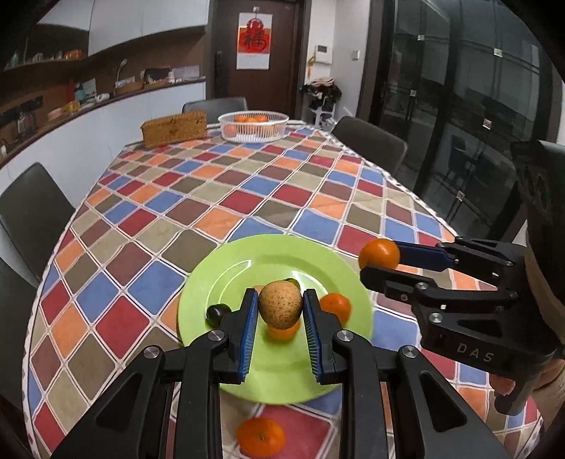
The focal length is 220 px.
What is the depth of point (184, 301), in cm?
22.0
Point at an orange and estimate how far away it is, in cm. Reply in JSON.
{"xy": [379, 252], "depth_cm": 14.0}
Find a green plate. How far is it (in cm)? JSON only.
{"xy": [279, 376], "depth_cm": 17.6}
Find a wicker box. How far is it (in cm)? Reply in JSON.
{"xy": [183, 126], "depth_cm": 66.2}
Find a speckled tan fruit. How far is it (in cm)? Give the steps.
Location: (279, 297)
Edges: (280, 280), (280, 329)
Apparent span = 329 - 280 = 49 px
Actual span ~ 2.7 cm
Distance = focal length * actual span / apparent span = 220 * 2.7 / 49 = 12.1 cm
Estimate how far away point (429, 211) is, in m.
0.439
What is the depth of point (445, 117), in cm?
89.6
